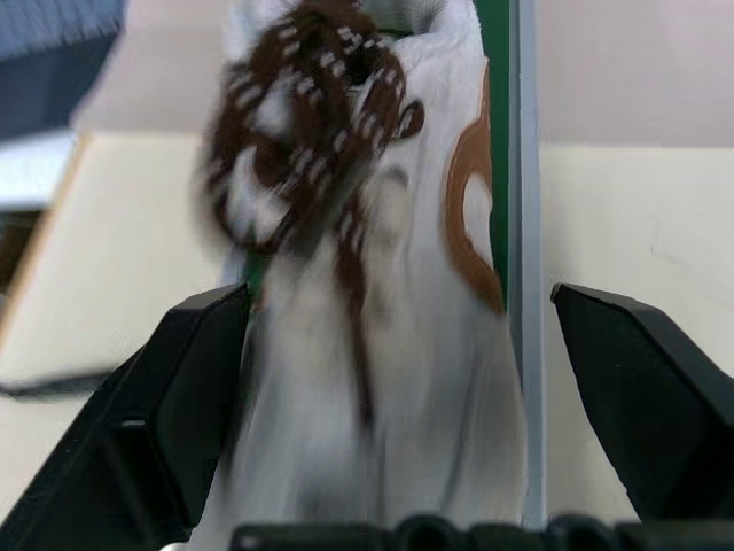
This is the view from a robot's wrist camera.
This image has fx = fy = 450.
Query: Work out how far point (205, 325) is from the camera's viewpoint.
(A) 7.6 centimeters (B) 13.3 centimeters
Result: A
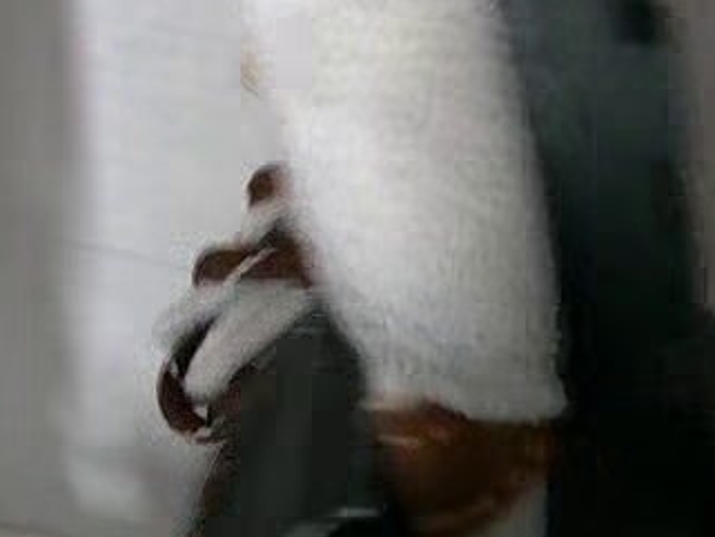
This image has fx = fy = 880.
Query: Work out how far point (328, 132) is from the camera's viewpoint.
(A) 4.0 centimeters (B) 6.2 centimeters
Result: B
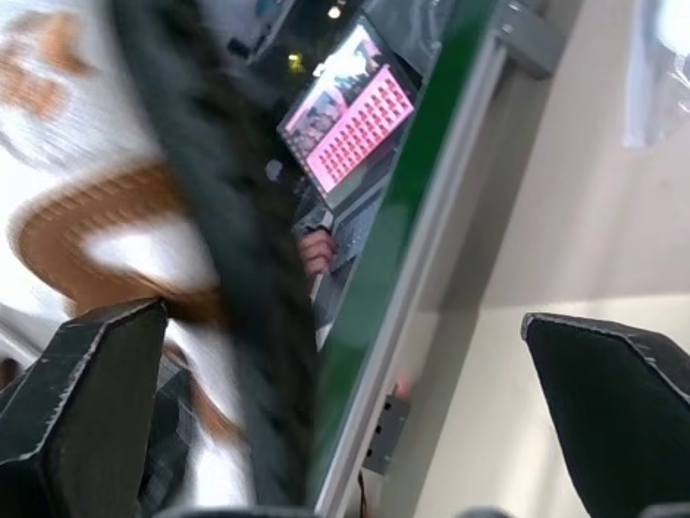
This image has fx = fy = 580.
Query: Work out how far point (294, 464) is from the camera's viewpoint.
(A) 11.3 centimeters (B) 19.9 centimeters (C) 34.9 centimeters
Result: A
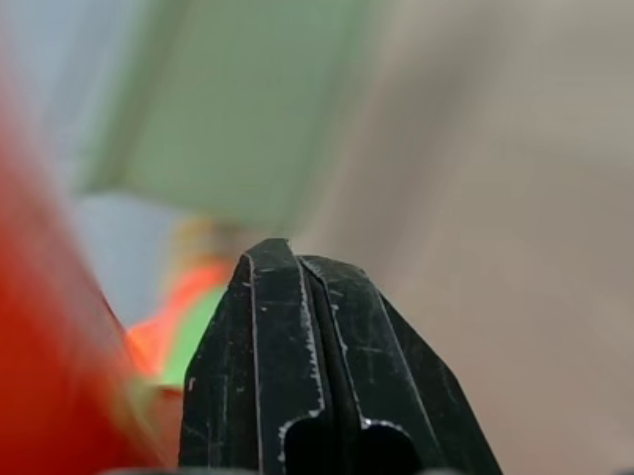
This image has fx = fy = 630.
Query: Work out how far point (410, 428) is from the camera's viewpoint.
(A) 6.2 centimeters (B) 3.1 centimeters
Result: A
